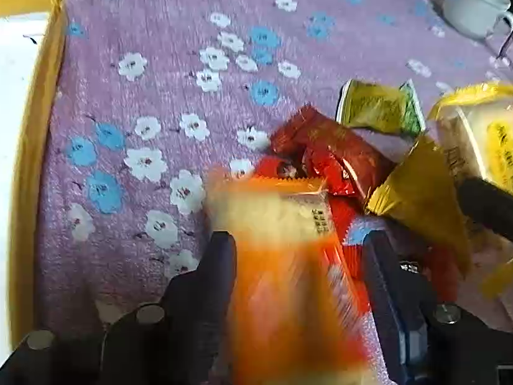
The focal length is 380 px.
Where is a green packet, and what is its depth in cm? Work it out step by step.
Location: (380, 106)
Edge pixels: (378, 133), (387, 86)
Span in pixels = sqrt((387 - 378)**2 + (133 - 86)**2) = 48 px
Physical span ~ 3.6 cm
Distance from the camera = focal length * physical span / span in pixels = 380 * 3.6 / 48 = 28.5 cm
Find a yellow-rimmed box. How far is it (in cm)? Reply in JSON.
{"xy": [45, 81], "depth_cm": 18.6}
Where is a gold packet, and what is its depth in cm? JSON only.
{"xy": [416, 194], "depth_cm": 21.7}
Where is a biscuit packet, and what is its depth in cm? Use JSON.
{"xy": [492, 137], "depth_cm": 17.1}
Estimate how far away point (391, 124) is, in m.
0.28
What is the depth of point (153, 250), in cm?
17.1
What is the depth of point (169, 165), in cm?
20.8
